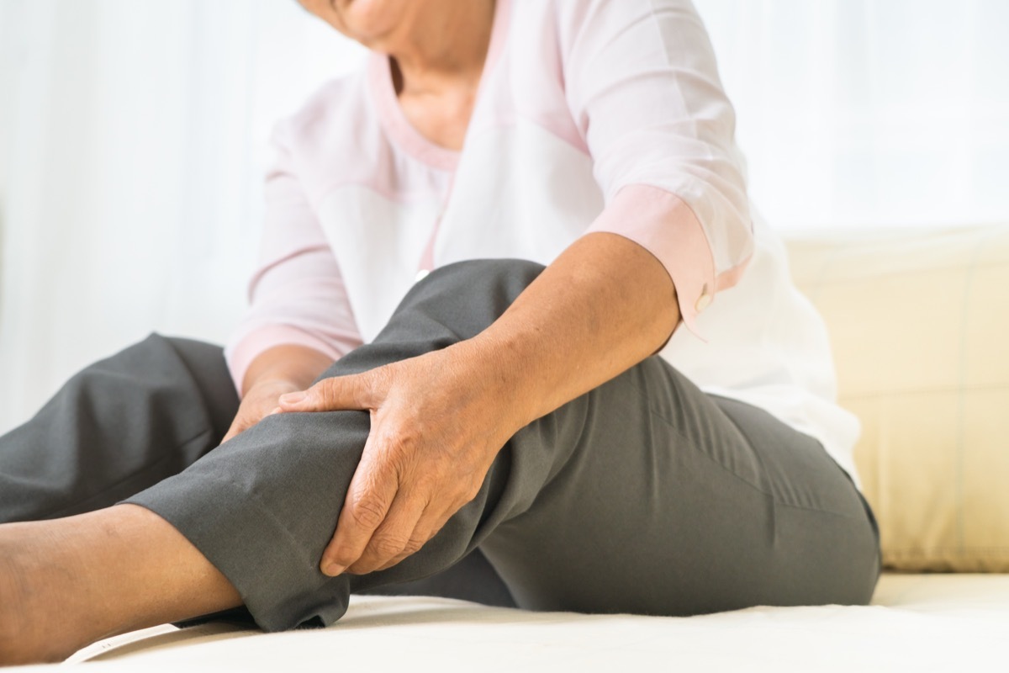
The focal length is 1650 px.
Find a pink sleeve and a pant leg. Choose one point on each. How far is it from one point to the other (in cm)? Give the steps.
Pink sleeve: at (292, 281), depth ≈ 162.4 cm
Pant leg: at (543, 492), depth ≈ 111.7 cm
Difference across the image ≈ 28.5 cm
Depth difference = 162.4 − 111.7 = 50.7 cm
Total distance = √(difference across the image² + depth difference²) = √(28.5² + 50.7²) = 58.2 cm
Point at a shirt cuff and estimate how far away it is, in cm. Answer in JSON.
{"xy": [665, 241], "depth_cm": 116.8}
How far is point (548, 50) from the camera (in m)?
1.412
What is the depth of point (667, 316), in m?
1.166
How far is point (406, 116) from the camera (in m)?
1.577
